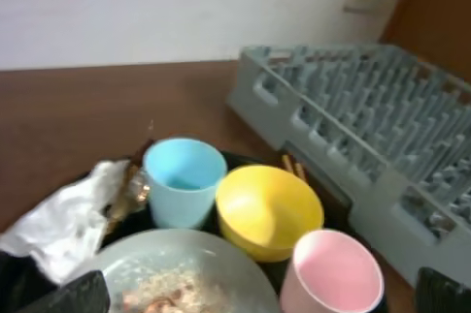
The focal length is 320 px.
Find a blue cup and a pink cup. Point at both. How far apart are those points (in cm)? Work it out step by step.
Blue cup: pixel (185, 166), depth ≈ 34.0 cm
Pink cup: pixel (332, 289), depth ≈ 31.9 cm
Gap across the image ≈ 19.8 cm
Depth gap = 34.0 - 31.9 = 2.1 cm
Distance = sqrt(gap across the image^2 + depth gap^2) = sqrt(19.8^2 + 2.1^2) = 19.9 cm
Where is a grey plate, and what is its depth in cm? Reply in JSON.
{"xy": [157, 251], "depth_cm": 30.6}
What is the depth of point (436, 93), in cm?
73.3
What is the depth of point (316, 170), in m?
0.449
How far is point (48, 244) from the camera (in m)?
0.257
